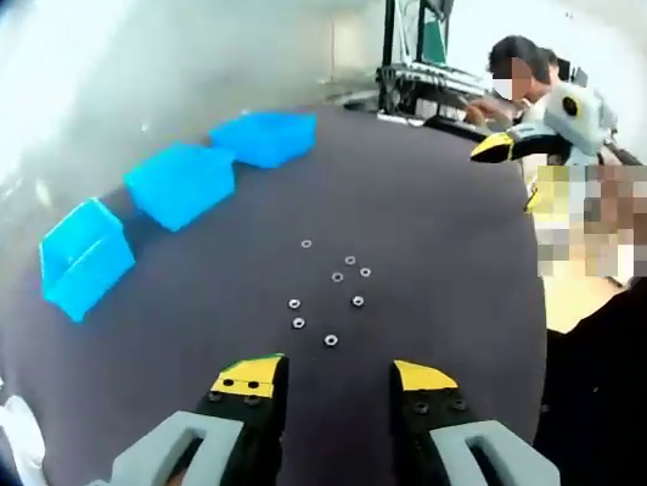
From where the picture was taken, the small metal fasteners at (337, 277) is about 0.219 meters away.
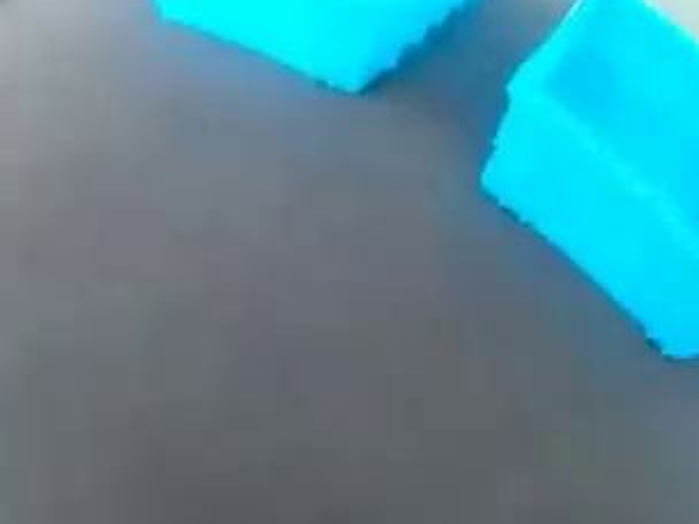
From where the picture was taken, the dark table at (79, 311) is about 0.133 meters away.
